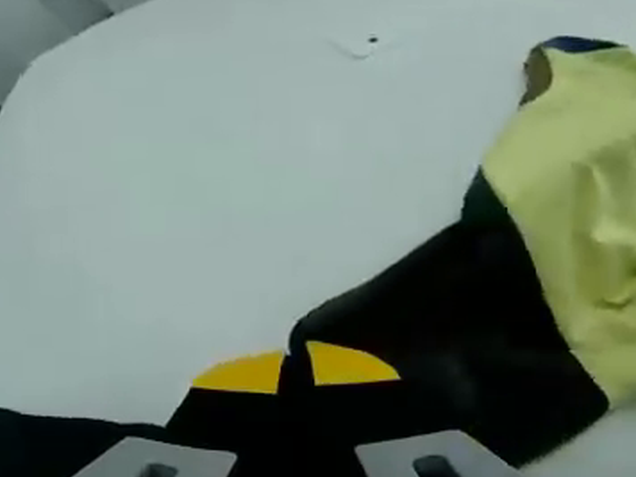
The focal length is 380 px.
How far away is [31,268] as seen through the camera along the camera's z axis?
0.700 ft

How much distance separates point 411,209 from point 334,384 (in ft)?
0.420

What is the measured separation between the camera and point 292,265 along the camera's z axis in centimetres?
18.9

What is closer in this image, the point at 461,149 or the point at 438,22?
the point at 461,149

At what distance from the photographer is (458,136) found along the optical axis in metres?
0.224

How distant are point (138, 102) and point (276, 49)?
15.0cm

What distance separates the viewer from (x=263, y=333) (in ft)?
0.554

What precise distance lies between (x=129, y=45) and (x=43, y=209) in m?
0.338

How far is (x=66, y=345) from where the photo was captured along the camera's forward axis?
17.4 centimetres

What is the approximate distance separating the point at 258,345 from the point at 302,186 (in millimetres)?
98

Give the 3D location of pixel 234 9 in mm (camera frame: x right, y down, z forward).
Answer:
(-115, -319, 455)

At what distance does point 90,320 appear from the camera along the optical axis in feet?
0.600

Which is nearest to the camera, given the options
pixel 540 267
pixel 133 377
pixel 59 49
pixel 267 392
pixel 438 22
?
pixel 267 392

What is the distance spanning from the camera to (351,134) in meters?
0.242

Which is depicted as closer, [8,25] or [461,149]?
[461,149]

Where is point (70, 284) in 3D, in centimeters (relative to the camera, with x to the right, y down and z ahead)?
(-15.2, 3.5, 20.0)

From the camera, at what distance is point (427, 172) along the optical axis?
211mm

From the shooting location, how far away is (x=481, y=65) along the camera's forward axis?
0.272 meters

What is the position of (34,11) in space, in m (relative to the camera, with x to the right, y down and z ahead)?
(-1.632, -1.243, 1.429)

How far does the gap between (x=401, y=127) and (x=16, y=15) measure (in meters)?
2.395

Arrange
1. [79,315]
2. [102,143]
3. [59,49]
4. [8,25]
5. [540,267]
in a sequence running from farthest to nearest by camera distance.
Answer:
1. [8,25]
2. [59,49]
3. [102,143]
4. [79,315]
5. [540,267]

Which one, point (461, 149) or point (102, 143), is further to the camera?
point (102, 143)

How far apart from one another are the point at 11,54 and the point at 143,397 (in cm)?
241.8
